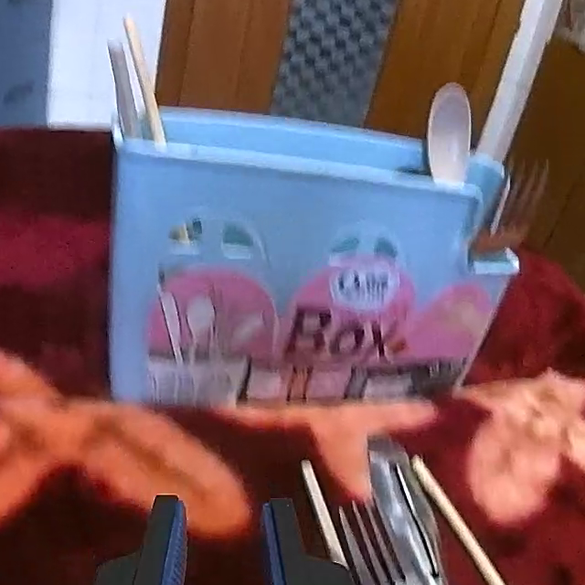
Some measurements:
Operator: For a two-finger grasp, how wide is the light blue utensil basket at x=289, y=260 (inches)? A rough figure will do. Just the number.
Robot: 5
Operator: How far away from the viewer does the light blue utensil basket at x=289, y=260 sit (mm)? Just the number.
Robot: 210
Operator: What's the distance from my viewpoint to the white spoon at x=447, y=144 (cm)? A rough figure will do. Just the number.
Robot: 25
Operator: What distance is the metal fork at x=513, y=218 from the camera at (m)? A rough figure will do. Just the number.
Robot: 0.20
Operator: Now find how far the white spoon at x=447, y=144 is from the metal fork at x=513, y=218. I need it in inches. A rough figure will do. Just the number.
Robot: 3
